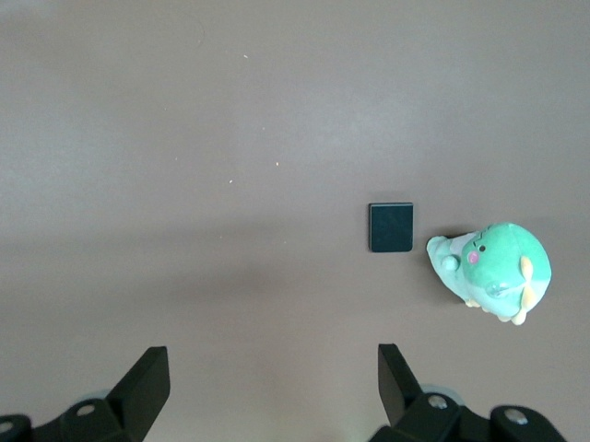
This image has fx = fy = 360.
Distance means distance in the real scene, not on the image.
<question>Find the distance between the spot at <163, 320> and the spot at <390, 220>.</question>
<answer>43.6 centimetres</answer>
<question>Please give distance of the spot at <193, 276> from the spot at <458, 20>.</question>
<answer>60.2 centimetres</answer>
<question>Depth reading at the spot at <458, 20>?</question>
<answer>55.2 centimetres</answer>
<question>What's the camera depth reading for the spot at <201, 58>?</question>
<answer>56.7 centimetres</answer>
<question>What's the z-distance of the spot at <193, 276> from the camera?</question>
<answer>62.5 centimetres</answer>
